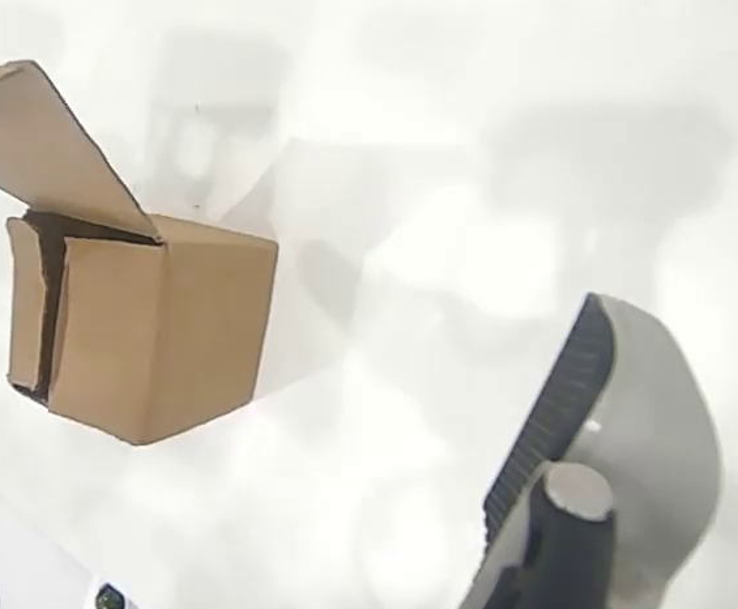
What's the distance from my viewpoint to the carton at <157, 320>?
approximately 219 millimetres

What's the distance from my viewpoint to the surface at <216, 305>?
approximately 250 millimetres

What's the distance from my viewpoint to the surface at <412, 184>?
approximately 263 millimetres

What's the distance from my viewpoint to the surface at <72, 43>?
approximately 324 millimetres

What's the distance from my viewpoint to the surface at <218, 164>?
approximately 295 millimetres

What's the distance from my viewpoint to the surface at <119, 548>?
approximately 338 millimetres

